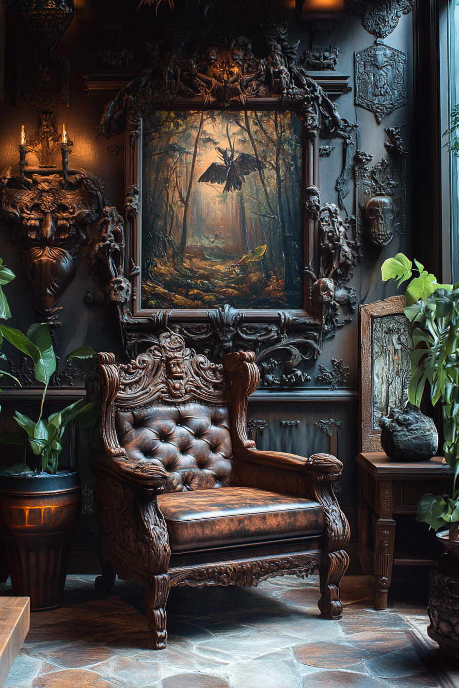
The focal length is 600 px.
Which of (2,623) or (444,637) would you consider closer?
(2,623)

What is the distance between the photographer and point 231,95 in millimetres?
3939

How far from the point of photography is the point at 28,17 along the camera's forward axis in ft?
12.8

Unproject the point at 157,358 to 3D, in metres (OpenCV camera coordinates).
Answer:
(-0.43, 0.09, 3.55)

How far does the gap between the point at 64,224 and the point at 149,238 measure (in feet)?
1.81

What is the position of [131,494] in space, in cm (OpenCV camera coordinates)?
(-46, 71, 283)

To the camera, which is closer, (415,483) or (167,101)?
(415,483)

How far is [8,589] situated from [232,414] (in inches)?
64.7

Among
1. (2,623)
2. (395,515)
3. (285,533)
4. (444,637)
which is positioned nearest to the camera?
(2,623)

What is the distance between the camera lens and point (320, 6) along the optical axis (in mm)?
3969

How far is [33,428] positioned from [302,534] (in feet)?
5.00

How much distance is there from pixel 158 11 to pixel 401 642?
3.93 metres

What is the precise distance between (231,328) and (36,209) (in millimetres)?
1484

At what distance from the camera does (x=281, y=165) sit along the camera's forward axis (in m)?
3.99

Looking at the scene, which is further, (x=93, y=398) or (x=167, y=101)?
(x=167, y=101)

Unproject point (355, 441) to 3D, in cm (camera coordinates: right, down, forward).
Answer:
(82, 63, 391)

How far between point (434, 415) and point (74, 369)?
2.35m

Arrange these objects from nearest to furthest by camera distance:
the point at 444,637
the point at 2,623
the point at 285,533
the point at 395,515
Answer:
1. the point at 2,623
2. the point at 444,637
3. the point at 285,533
4. the point at 395,515

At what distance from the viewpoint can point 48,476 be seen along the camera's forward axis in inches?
125

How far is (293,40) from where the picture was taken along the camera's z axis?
4.00 meters

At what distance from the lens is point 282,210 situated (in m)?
3.98

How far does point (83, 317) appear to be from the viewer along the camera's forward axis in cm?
394

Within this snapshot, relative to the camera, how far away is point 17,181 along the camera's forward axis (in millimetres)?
3913
